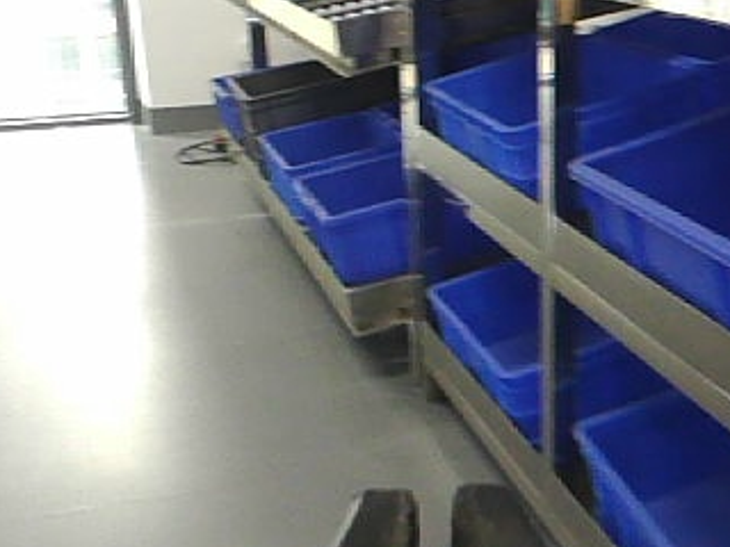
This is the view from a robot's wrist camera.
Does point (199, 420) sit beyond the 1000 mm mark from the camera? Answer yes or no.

Yes.

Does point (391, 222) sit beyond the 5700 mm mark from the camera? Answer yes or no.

No.

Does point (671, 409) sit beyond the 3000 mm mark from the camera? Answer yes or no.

No.

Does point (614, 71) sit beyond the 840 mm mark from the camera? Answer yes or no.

Yes.

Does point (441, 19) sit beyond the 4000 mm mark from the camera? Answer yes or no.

No.

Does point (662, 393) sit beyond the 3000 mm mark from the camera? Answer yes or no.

No.

